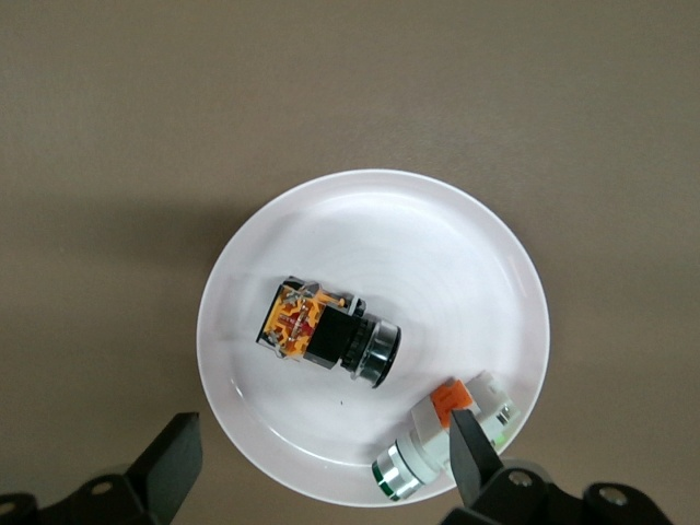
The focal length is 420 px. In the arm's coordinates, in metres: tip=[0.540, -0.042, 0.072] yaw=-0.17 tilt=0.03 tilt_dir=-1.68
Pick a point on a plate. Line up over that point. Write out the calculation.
Plate: at (399, 240)
Going straight down, the gripper lands at: (329, 370)
Gap right in the image ≈ 0.038 m
Gap up in the image ≈ 0.062 m
Image right, in the arm's axes = (cos(yaw), sin(yaw)) = (cos(-0.17), sin(-0.17)) = (0.986, -0.169)
Image up, in the arm's axes = (-sin(yaw), cos(yaw)) = (0.169, 0.986)
Move = gap right * image right + gap up * image up = 0.038 * (0.986, -0.169) + 0.062 * (0.169, 0.986) = (0.048, 0.055) m
New position = tip + move = (0.540, -0.042) + (0.048, 0.055) = (0.588, 0.013) m
Distance to move = sqrt(0.048^2 + 0.055^2) = 0.073 m
Already lined up (within 0.02 m)? 0.073 >= 0.02, so no
